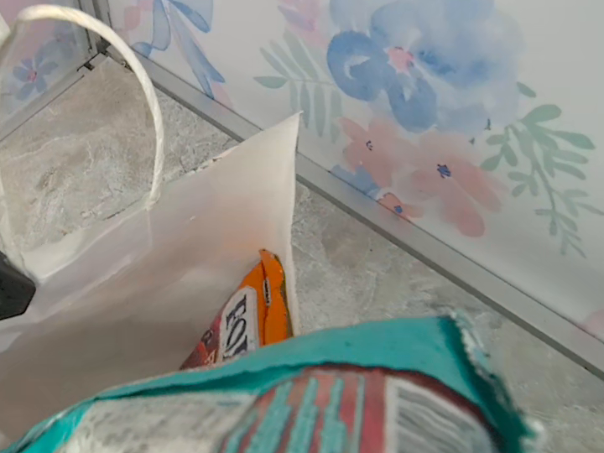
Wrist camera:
How far apart are the surface at (581, 70) and the surface at (496, 219) in real space, point to point in metres? Round it.

0.14 m.

How far apart are the surface at (408, 75) and the surface at (376, 273) in real space, point to point in metres? Round it.

0.16 m.

How far apart are the surface at (596, 283) and the surface at (582, 175) in real space, point to point in metres? Round it.

0.09 m.

